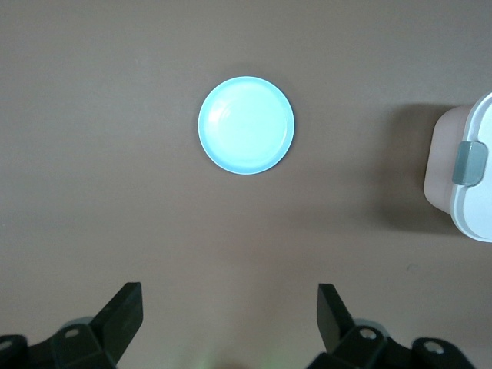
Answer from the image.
Along the approach direction, how far is the white container at <458, 176> past the fingertips? Answer in cm.
~28.6 cm
Lining up with the white container at <458, 176> — what's the left/right and up/down move for the gripper? Answer in cm.
32.6 cm to the right, 5.5 cm up
